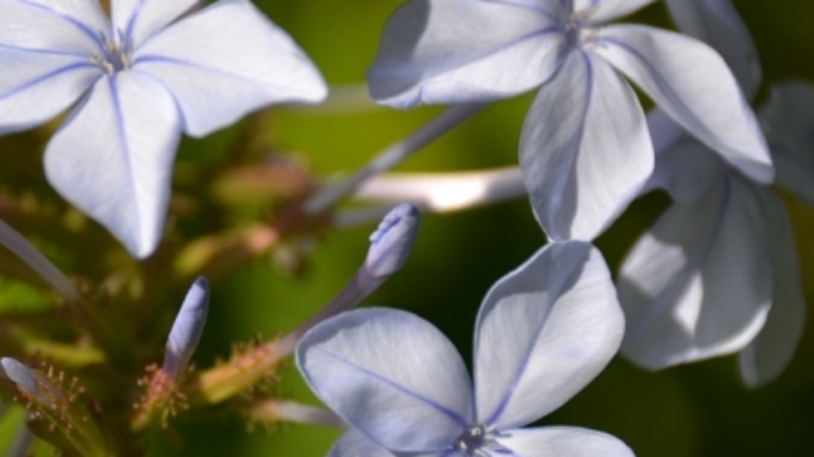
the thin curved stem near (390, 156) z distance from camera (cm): 15
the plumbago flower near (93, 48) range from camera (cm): 13
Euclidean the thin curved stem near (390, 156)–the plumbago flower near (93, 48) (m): 0.03
